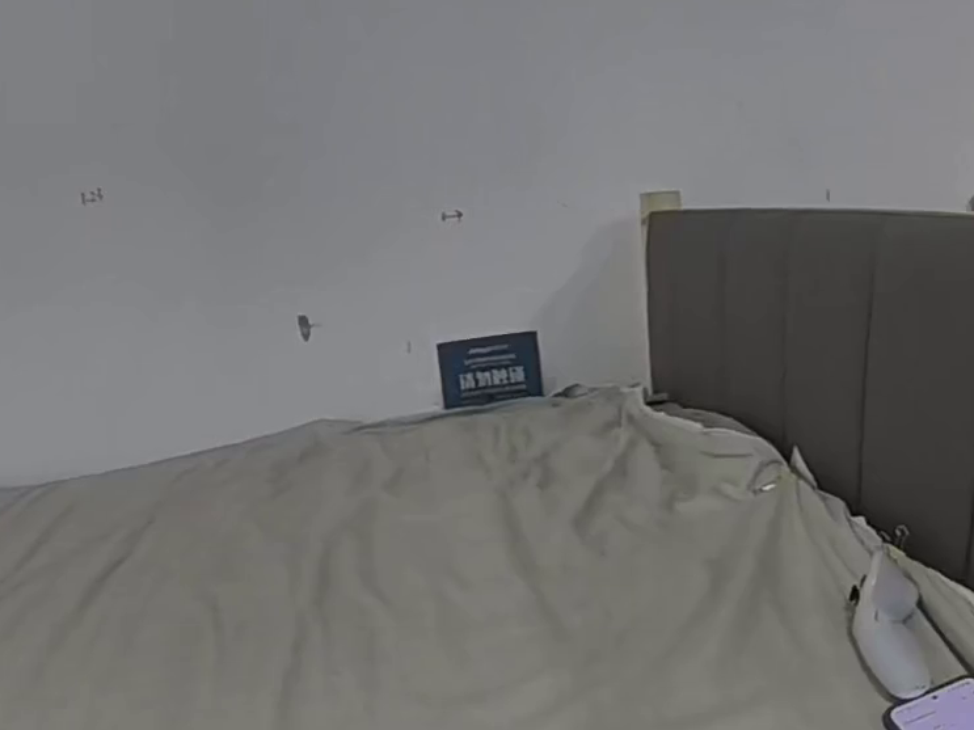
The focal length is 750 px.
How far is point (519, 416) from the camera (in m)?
1.137
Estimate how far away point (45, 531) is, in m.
0.881
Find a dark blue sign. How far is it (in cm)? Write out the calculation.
Pixel: (479, 371)
Opposite edges: (441, 376), (539, 363)
Apparent span = sqrt((539 - 441)^2 + (376 - 363)^2) = 99 px
Actual span ≈ 17.6 cm
Depth = focal length * actual span / apparent span = 750 * 17.6 / 99 = 133.3 cm
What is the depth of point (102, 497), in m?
1.000
